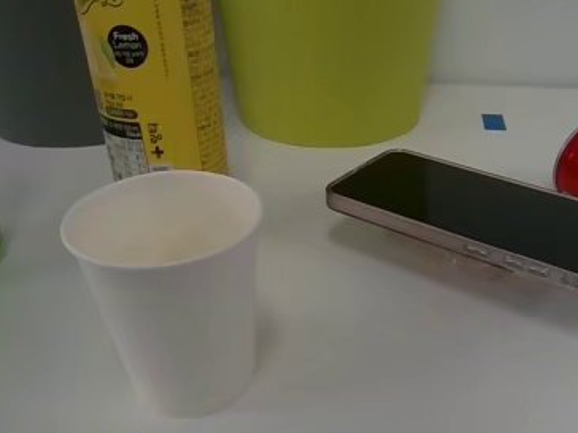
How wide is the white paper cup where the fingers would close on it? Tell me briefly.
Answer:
Probably around 60 mm.
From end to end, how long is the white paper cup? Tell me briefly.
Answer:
close to 99 mm
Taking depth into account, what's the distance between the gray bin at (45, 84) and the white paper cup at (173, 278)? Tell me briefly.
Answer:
They're about 319 mm apart.
